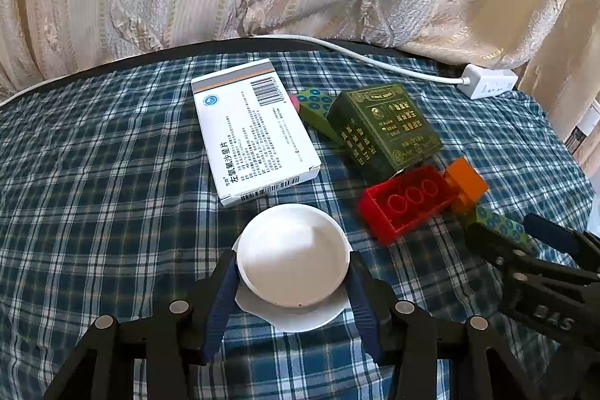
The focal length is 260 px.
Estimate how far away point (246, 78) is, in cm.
18.0
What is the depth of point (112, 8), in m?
0.219
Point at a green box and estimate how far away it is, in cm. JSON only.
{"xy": [380, 124], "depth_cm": 16.2}
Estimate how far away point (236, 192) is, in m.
0.146
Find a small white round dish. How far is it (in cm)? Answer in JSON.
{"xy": [293, 249], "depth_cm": 11.6}
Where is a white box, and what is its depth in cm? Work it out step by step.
Pixel: (257, 142)
Edges: (204, 144), (297, 115)
Span in pixels = √((297 − 204)² + (144 − 115)²) = 97 px
True span ≈ 6.2 cm
Depth = focal length × true span ÷ span in pixels = 260 × 6.2 ÷ 97 = 16.6 cm
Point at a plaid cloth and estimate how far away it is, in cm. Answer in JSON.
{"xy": [84, 207], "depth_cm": 14.9}
